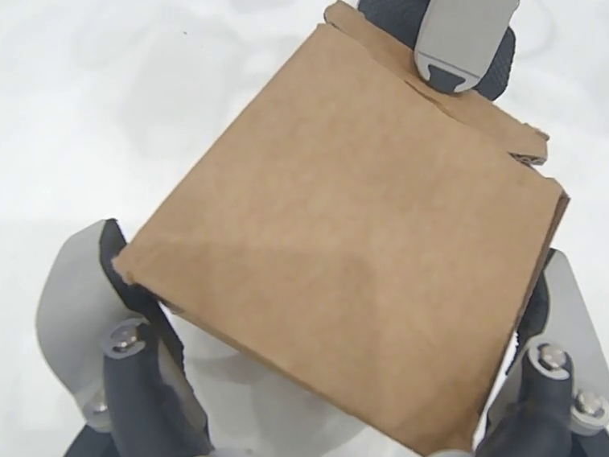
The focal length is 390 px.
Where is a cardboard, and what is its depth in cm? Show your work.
Pixel: (364, 229)
Edge pixels: (223, 134), (515, 322)
Size in the image = sqrt((515 - 223)^2 + (322 - 134)^2) = 347 px
Real size ≈ 8.8 cm
Depth = focal length * real size / size in the image = 390 * 8.8 / 347 = 9.9 cm
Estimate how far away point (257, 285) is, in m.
0.086
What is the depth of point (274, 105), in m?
0.104
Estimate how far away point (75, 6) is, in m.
0.178
